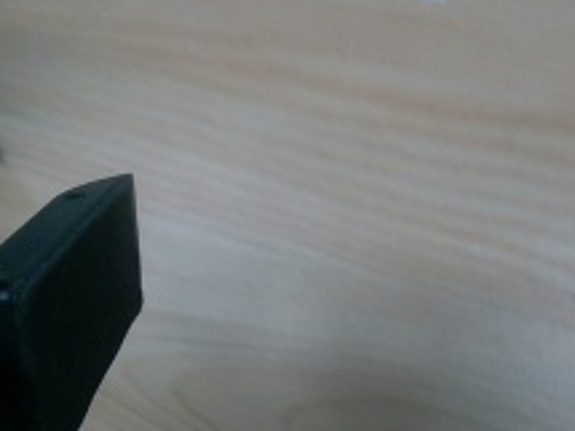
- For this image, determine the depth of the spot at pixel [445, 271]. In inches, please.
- 6.7 in
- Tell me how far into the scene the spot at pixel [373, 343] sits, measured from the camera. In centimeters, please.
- 16.0 cm
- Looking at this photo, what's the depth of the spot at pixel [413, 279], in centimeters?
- 16.9 cm
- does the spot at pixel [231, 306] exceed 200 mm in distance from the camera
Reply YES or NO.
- NO
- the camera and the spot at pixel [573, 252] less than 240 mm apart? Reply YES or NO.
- YES
